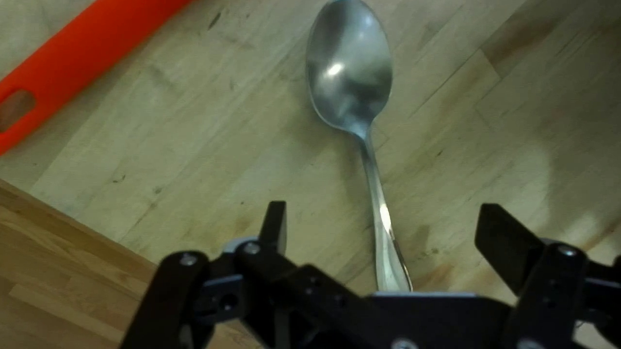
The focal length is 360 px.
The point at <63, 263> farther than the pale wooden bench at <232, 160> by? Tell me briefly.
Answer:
97.5 cm more distance.
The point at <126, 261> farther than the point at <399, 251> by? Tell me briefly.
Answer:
97.0 cm more distance.
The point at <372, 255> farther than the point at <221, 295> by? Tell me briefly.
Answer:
11.2 cm more distance.
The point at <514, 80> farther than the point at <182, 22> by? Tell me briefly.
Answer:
4.0 cm more distance.
